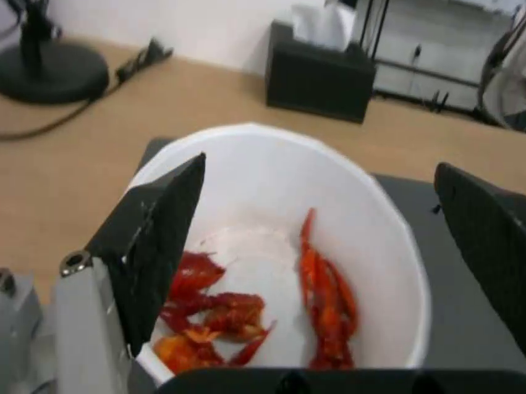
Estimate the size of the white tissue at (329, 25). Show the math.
Real size ≈ 11.7 cm
Opposite edges: (292, 19), (353, 29)
Size in the image = √((353 − 292)² + (29 − 19)²) = 62 px
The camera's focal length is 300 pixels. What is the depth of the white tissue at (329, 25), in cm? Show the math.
Depth = focal length × real size / size in the image = 300 × 11.7 / 62 = 56.6 cm
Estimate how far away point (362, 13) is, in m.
2.70
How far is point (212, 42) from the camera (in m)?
0.65
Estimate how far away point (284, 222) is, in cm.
34.3
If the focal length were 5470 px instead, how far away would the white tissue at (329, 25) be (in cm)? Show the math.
Depth = focal length × real size / size in the image = 5470 × 11.7 / 62 = 1032.2 cm
